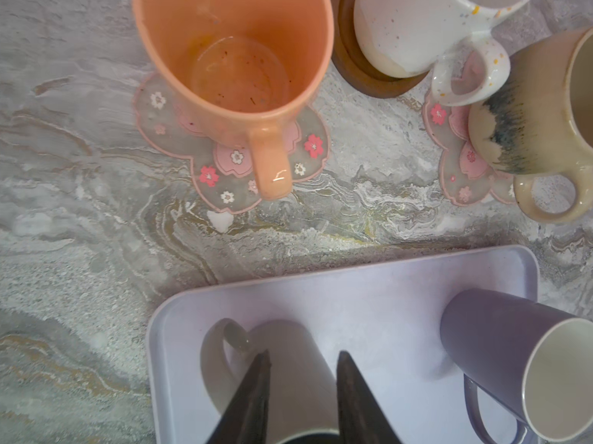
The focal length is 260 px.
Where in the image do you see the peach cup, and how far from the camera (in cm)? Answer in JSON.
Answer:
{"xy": [234, 62], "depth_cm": 19.8}

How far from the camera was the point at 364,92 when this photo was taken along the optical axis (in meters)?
0.231

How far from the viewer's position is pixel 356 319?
242 mm

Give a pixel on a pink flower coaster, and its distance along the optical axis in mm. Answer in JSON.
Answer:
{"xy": [225, 172], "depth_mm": 212}

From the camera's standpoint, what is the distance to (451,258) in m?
0.258

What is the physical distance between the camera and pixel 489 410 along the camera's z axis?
281 millimetres

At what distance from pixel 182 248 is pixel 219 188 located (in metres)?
0.054

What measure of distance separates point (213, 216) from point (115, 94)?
10.9 centimetres

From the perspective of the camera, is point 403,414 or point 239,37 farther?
point 403,414

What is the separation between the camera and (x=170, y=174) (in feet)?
0.676

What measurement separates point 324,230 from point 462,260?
0.151 metres

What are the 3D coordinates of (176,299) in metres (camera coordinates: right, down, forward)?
(-0.092, 0.055, 0.201)

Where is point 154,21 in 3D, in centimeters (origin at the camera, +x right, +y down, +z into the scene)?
(-6.6, -8.7, 12.0)

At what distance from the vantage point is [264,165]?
5.27 inches

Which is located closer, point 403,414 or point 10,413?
point 10,413

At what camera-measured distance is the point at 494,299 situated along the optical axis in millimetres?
227

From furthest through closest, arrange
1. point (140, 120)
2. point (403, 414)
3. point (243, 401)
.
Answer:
point (403, 414) → point (140, 120) → point (243, 401)

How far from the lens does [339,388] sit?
0.284 ft

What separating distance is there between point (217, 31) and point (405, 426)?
37.1 centimetres
